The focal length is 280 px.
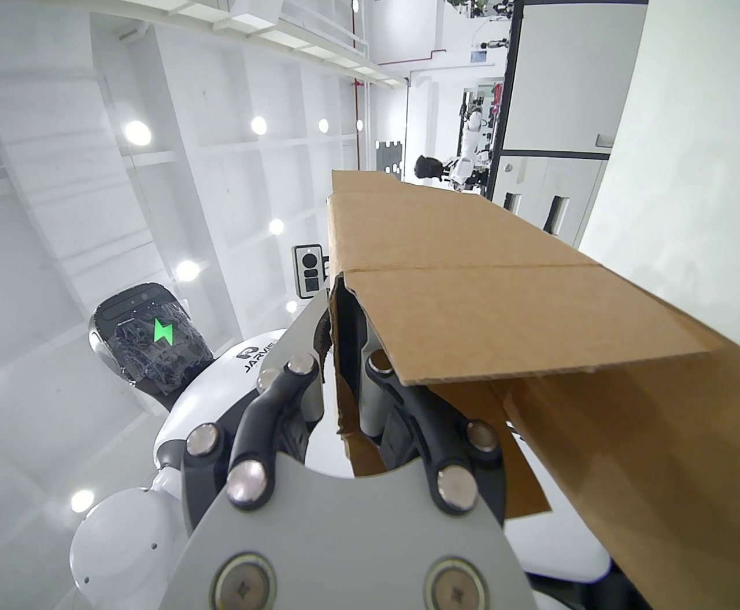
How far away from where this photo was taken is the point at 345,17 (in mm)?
5682

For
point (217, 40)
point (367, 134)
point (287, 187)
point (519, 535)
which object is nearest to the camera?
point (519, 535)

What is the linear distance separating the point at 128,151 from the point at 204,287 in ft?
6.344

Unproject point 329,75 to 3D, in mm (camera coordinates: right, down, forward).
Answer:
(-719, -5015, 6215)

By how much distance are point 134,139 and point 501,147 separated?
383.6cm

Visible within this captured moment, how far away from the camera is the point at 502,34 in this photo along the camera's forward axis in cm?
526.0

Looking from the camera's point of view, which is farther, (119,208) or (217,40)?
(217,40)

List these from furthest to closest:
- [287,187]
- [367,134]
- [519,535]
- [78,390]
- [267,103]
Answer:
[367,134], [287,187], [267,103], [78,390], [519,535]

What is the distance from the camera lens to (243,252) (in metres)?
4.687

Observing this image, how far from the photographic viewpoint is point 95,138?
2326 mm

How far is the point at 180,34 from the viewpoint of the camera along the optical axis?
3.064 metres

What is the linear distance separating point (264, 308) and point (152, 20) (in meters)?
4.215

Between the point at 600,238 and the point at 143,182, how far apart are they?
4.127 meters

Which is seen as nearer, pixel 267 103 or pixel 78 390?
pixel 78 390

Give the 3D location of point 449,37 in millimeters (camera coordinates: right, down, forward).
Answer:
(2014, -5795, 5947)

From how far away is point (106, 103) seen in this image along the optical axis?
8.705 feet

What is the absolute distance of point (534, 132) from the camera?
749mm

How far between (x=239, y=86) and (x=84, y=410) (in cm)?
464.6

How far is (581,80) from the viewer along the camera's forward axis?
0.658 metres

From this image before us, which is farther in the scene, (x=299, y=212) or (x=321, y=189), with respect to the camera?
(x=321, y=189)

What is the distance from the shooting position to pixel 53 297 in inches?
91.59

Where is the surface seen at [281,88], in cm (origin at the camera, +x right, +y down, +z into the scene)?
(-143.8, -369.6, 487.3)

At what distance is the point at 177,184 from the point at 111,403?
105.25 inches
